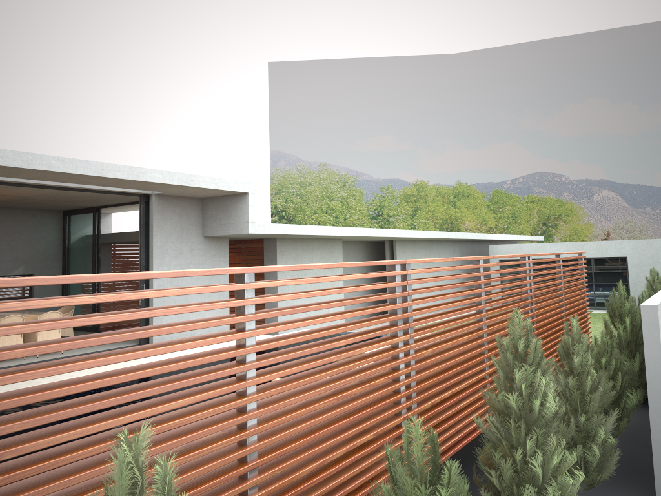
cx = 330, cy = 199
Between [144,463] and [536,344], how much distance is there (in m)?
3.50

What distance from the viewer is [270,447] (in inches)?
128

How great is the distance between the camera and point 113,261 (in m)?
17.5

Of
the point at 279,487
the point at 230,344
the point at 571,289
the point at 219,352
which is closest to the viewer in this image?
the point at 219,352

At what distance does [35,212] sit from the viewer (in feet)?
49.8

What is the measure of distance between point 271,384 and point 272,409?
0.18 m

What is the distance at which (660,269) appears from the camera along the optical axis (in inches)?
859

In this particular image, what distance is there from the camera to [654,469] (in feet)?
21.9

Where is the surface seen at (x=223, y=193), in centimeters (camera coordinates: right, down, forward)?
(-240, -15, 1284)

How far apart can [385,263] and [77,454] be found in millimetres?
2599

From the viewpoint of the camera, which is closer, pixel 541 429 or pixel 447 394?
pixel 541 429

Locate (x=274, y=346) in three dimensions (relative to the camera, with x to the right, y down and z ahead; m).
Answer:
(-0.32, 0.83, 3.23)

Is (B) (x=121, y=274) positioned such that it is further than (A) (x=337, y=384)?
No

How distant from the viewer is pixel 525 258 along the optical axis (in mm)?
7566

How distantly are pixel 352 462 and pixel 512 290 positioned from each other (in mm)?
3751

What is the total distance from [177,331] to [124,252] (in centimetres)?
1625

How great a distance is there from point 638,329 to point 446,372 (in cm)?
507

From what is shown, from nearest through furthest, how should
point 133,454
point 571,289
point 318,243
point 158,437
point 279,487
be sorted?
point 133,454
point 158,437
point 279,487
point 571,289
point 318,243

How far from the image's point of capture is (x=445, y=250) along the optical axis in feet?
83.1

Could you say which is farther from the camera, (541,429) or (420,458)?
(541,429)

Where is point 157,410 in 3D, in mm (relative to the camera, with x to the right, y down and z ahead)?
(-772, 936, 2541)

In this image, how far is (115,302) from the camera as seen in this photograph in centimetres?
1743

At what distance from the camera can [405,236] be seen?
748 inches
